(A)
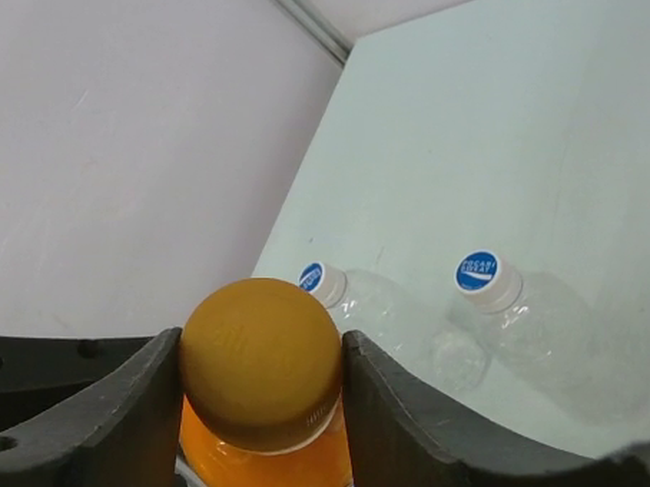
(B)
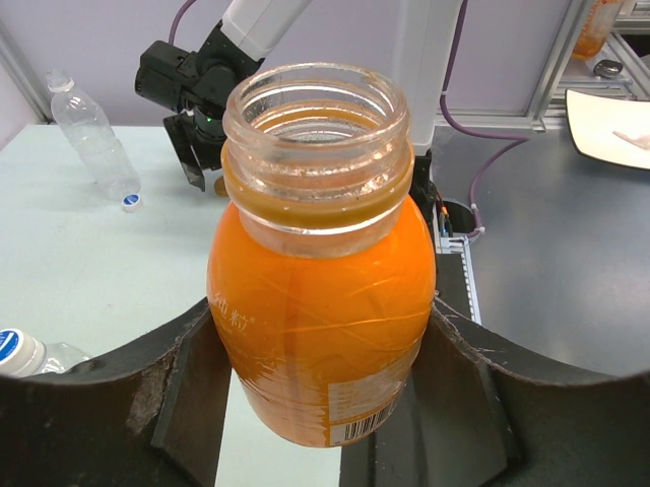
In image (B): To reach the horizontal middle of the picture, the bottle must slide right.
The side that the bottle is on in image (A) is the right.
